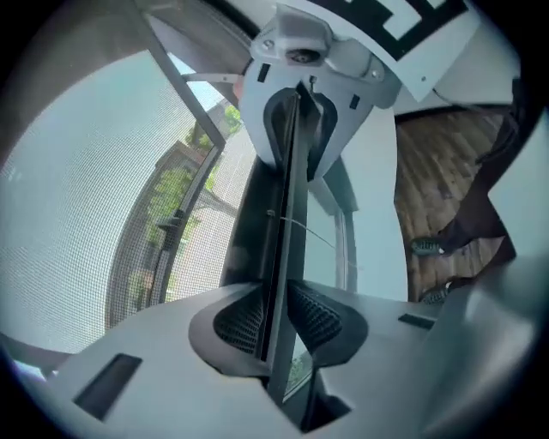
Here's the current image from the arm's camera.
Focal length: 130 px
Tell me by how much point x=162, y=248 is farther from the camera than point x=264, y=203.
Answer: 156 mm.
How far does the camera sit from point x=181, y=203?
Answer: 329 mm.
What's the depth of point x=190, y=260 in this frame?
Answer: 295 mm.
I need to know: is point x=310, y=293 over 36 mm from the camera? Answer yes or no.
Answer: Yes.
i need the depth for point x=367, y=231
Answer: 744 mm.
